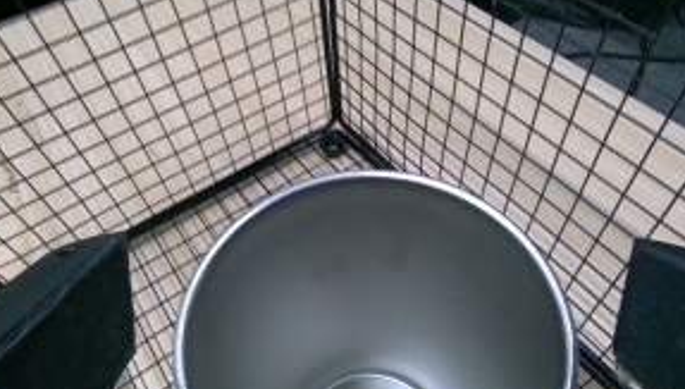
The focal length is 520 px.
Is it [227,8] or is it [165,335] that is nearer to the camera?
[165,335]

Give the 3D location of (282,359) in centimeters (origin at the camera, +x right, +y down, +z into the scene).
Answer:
(-2.1, 5.7, 17.6)

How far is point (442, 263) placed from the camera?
15.5cm

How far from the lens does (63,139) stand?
0.331 metres

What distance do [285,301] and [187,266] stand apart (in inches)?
4.62

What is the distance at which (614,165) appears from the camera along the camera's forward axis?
290 millimetres

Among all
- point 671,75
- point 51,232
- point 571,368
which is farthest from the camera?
point 671,75

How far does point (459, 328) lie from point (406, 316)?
2.1cm

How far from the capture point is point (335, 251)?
160 mm

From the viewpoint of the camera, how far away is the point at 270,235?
0.143 metres

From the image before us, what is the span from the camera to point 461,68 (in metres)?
0.351

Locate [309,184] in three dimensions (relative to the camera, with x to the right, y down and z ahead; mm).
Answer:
(-9, -2, 138)

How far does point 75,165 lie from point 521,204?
0.863ft

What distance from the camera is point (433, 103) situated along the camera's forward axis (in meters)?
0.329

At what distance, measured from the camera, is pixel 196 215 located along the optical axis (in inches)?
11.16

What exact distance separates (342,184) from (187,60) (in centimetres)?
27.7

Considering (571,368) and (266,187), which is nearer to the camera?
(571,368)

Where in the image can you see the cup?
(366, 323)
